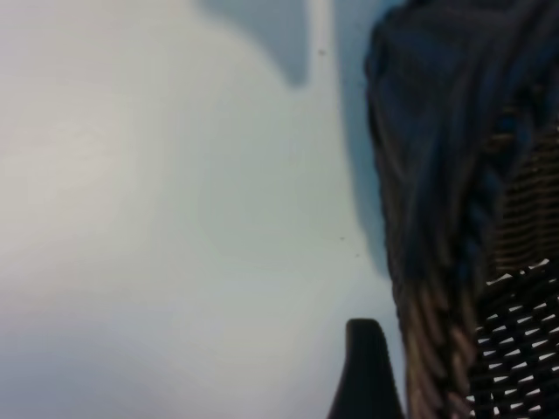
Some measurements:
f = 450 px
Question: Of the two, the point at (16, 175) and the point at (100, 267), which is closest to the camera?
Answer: The point at (16, 175) is nearer the lens.

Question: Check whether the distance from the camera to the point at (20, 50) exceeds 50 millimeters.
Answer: Yes.

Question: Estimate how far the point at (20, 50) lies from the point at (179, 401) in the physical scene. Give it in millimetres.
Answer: I get 180 millimeters.

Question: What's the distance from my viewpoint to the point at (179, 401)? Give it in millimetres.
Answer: 231 millimeters.

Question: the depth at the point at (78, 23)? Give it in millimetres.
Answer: Estimated at 125 millimeters.

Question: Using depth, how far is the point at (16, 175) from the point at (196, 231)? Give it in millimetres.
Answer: About 62 millimeters apart.

